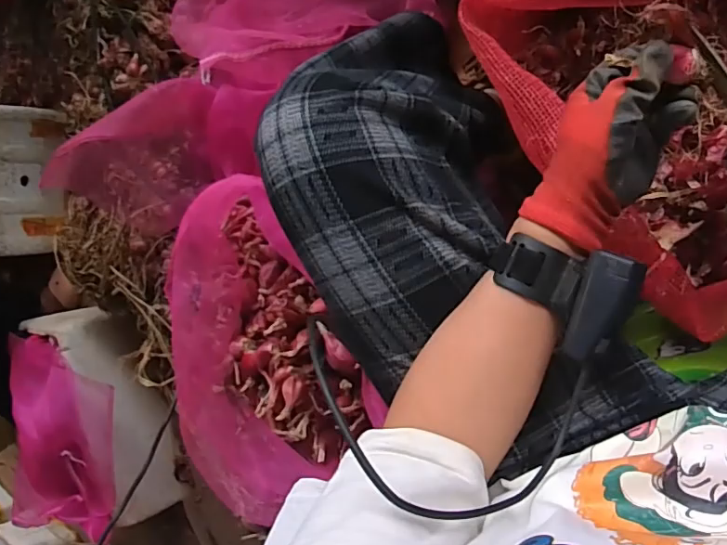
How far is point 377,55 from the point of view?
53.6cm

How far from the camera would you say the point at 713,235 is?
43.4 centimetres

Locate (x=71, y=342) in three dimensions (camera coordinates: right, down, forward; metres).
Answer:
(-0.626, 0.162, 1.087)

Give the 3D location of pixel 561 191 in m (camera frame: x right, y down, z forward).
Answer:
(0.121, -0.049, 0.331)

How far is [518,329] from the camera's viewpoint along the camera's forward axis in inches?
13.30

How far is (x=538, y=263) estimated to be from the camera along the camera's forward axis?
0.34m

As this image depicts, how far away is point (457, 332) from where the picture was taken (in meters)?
0.36

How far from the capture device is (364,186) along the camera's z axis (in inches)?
14.91

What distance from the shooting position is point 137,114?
2.396ft

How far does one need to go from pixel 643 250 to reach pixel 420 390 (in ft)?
0.70

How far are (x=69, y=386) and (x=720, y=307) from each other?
111.5 centimetres

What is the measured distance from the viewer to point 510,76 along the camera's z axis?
0.44m

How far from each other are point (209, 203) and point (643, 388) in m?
0.44

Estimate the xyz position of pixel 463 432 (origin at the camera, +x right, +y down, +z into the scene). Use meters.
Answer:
(0.057, 0.098, 0.336)

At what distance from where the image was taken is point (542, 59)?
517 millimetres

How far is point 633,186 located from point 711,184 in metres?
0.12
